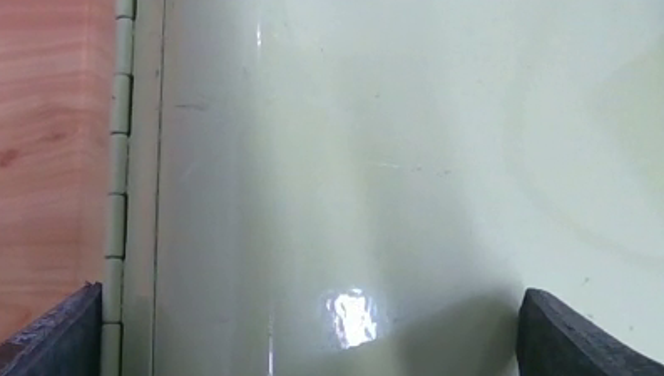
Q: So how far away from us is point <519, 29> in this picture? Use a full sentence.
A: The scene depth at point <519, 29> is 167 mm.
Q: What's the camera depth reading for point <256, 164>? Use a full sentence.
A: From where the picture was taken, point <256, 164> is about 129 mm away.
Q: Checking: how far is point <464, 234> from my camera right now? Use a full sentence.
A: The estimated depth of point <464, 234> from the camera is 146 mm.
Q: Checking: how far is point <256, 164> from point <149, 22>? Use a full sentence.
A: The distance of point <256, 164> from point <149, 22> is about 35 mm.
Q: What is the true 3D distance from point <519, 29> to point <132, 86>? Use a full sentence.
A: The distance of point <519, 29> from point <132, 86> is about 87 mm.
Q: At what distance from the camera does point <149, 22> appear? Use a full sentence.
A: Looking through the camera, point <149, 22> is about 137 mm away.
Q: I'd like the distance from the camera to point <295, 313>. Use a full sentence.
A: In camera coordinates, point <295, 313> has a depth of 126 mm.
